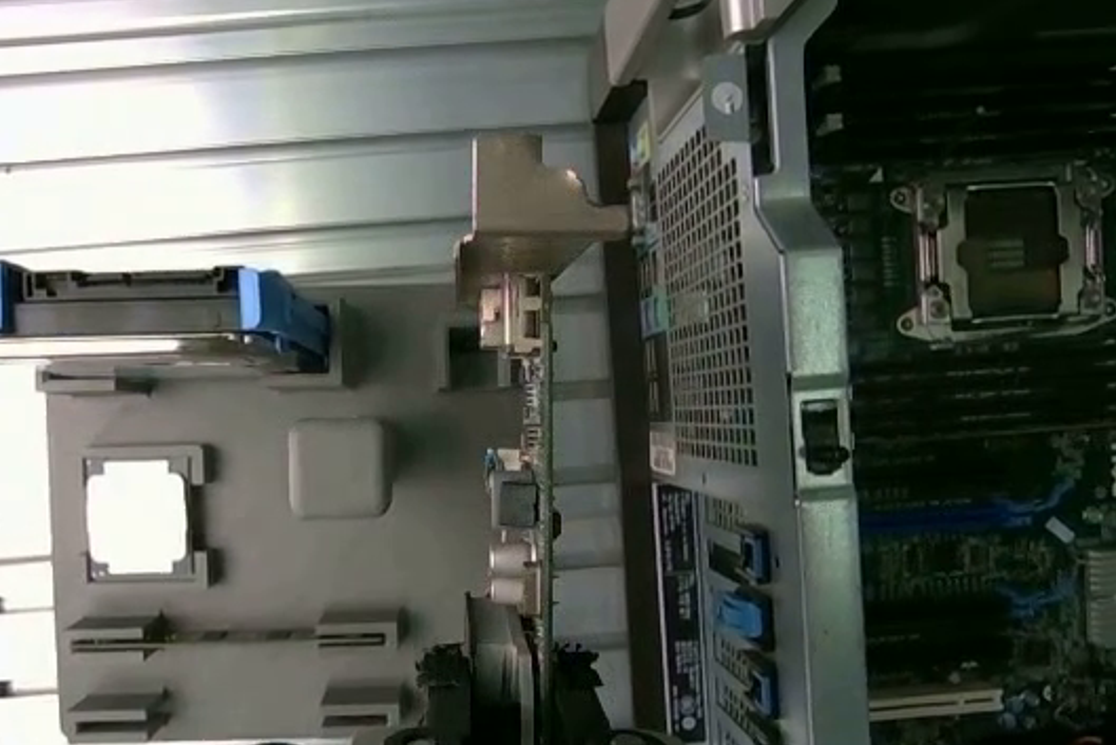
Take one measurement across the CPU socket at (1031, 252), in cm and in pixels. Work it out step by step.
True size ≈ 8.4 cm
Endpoints: (917, 258), (1102, 249)
Size in the image = sqrt((1102 - 917)^2 + (258 - 249)^2) = 185 px
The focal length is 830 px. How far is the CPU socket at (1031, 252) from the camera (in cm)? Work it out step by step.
Distance = focal length * true size / size in the image = 830 * 8.4 / 185 = 37.7 cm
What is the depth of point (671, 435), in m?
0.338
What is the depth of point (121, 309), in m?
0.229
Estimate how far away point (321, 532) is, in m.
0.382
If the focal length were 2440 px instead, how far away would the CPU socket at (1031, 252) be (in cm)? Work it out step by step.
Distance = focal length * true size / size in the image = 2440 * 8.4 / 185 = 110.8 cm
